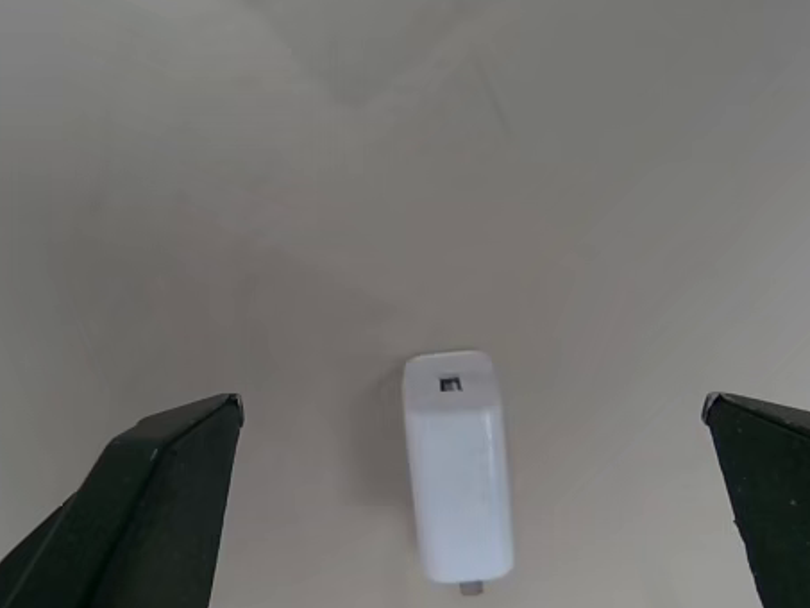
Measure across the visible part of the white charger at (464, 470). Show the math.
Real span ~ 2.2 cm
Edge pixels: (409, 477), (507, 466)
Span in the image = sqrt((507 - 409)**2 + (477 - 466)**2) = 99 px
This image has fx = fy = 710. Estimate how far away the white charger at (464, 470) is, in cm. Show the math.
Depth = focal length * real span / span in the image = 710 * 2.2 / 99 = 15.8 cm
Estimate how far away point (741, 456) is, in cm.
9.5
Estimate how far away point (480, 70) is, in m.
0.15
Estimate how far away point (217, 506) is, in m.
0.09
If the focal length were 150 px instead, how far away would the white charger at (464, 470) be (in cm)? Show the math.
Depth = focal length * real span / span in the image = 150 * 2.2 / 99 = 3.3 cm
